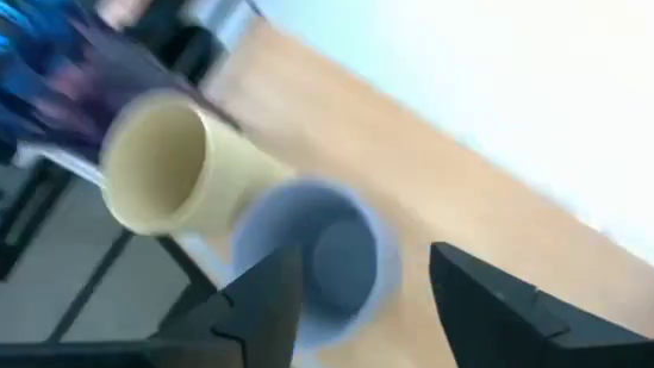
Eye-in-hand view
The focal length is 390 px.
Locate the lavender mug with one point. 316,259
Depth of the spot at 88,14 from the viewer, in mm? 225 millimeters.
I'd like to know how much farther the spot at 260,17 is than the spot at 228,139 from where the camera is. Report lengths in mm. 160 millimeters.
